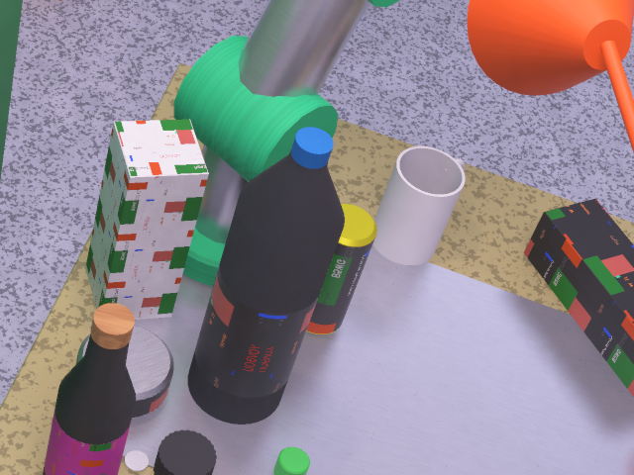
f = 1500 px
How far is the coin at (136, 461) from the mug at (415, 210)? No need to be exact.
Around 0.4 m.
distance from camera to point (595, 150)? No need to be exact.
Depth: 3.1 m.
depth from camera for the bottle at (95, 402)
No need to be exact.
1.1 m, roughly.
